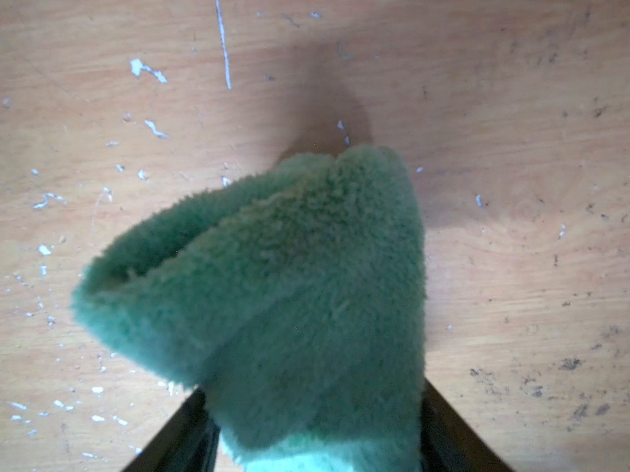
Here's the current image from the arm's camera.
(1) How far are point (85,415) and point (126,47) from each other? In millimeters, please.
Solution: Close to 240 mm.
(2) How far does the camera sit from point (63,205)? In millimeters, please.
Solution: Roughly 142 mm from the viewpoint.
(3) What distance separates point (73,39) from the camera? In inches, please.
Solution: 4.5 in or so.
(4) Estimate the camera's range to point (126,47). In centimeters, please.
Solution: It's 11.7 cm away.
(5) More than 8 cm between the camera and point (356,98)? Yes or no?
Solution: yes
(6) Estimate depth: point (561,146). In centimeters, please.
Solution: About 13.0 cm from the camera.
